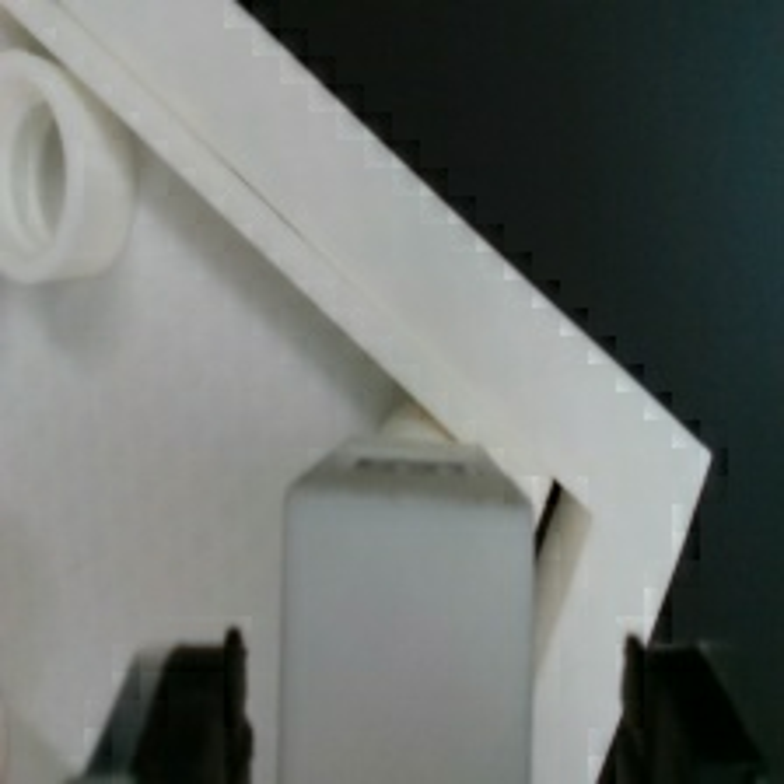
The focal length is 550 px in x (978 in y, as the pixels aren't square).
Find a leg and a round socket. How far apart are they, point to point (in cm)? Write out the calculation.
Leg: at (411, 596), depth ≈ 6.6 cm
Round socket: at (43, 176), depth ≈ 15.7 cm
Gap across the image ≈ 11.2 cm
Depth gap = 15.7 - 6.6 = 9.1 cm
Distance = sqrt(gap across the image^2 + depth gap^2) = sqrt(11.2^2 + 9.1^2) = 14.4 cm
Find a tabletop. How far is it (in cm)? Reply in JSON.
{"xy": [663, 222], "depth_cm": 14.9}
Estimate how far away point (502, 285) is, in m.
0.13
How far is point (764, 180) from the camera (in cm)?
14.6
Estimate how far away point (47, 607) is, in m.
0.18
